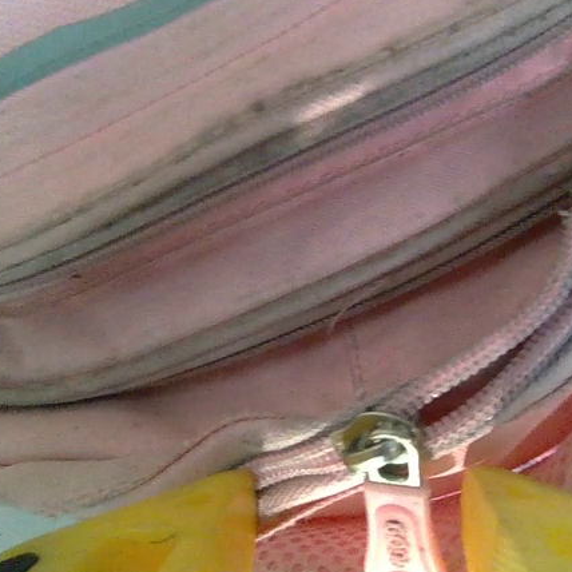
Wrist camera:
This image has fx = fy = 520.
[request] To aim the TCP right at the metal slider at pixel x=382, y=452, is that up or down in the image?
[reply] up
